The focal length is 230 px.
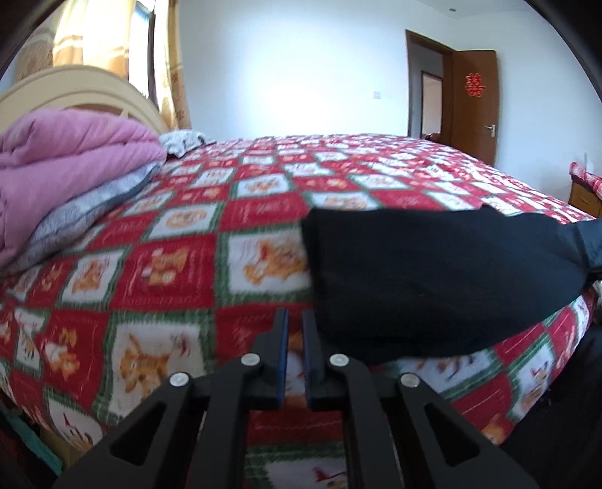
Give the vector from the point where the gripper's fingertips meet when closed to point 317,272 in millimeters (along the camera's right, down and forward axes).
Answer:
(16, -24, 27)

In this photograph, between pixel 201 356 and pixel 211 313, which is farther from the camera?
pixel 211 313

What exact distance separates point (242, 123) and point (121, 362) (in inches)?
93.97

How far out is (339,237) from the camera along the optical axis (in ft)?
0.552

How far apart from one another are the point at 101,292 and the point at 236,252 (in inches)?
5.44

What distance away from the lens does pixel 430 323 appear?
0.402ft

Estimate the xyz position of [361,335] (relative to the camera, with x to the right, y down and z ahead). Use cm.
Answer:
(3.9, 4.5, 12.3)

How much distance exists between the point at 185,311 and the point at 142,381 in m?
0.061

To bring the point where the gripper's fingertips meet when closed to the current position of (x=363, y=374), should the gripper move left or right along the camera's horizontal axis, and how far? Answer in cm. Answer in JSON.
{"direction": "right", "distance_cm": 2.4}

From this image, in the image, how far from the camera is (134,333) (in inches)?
5.15

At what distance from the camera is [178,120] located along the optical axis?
1.378 metres

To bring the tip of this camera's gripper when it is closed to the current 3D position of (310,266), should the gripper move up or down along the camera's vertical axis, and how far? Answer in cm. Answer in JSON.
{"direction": "up", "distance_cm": 2.8}

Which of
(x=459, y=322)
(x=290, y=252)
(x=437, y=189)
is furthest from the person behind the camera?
(x=437, y=189)

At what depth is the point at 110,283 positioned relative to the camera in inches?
6.37

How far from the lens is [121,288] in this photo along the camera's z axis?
159mm

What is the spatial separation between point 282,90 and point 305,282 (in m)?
2.396

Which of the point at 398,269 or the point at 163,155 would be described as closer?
the point at 398,269

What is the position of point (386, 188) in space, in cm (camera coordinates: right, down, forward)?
(14.5, -10.6, 32.6)

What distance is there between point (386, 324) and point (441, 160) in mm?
804

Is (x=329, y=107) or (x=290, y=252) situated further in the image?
(x=329, y=107)

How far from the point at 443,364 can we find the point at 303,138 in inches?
46.08

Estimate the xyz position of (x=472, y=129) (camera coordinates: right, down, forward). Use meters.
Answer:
(2.215, -1.575, 1.872)

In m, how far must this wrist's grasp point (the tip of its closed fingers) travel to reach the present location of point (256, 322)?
0.028

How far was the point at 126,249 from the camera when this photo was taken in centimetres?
20.3

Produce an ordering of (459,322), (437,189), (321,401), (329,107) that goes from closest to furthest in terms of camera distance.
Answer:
(321,401), (459,322), (437,189), (329,107)

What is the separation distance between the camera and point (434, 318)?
124 mm

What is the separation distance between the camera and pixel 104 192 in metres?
0.295
